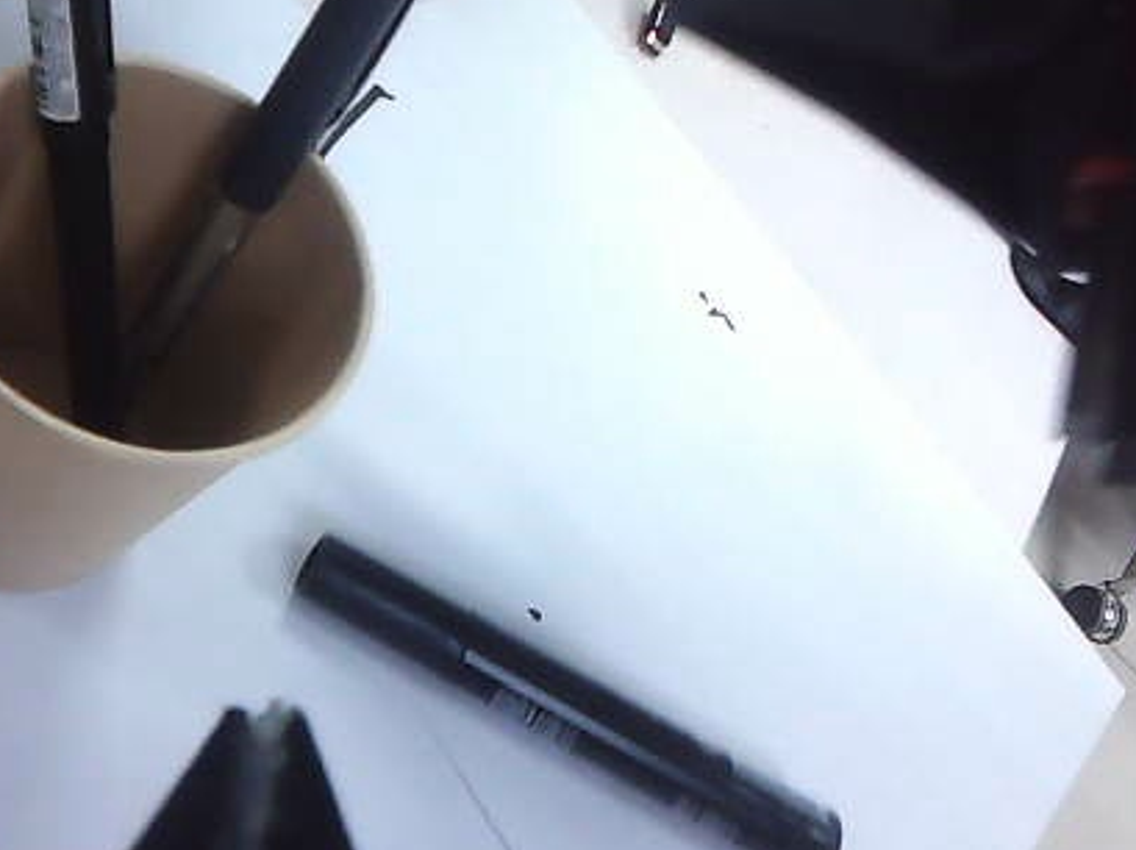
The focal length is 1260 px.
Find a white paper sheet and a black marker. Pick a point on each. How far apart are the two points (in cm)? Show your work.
White paper sheet: at (731, 529), depth ~ 35.0 cm
Black marker: at (551, 701), depth ~ 28.8 cm
Difference in the image plane ~ 6.3 cm
Depth difference = 35.0 - 28.8 = 6.2 cm
Total distance = sqrt(difference in the image plane**2 + depth difference**2) = sqrt(6.3**2 + 6.2**2) = 8.8 cm
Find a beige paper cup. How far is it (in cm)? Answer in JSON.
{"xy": [20, 495], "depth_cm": 20.4}
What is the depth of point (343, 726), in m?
0.27
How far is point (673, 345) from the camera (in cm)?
37.8
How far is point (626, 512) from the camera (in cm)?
33.6
